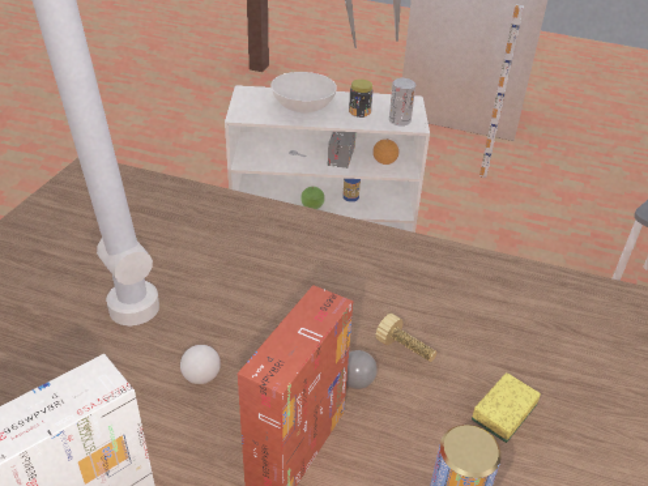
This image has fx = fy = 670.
For the ball at 200,365 versus the box at 294,393, closer to the camera is the box.
In terms of distance to the camera, between the sponge at 506,406 and the point at 105,444 the larger belongs to the sponge at 506,406.
The estimated depth of the point at 122,166 from the camera is 1.45 metres.
The z-distance from the camera to the point at 448,459 is 0.79 metres.
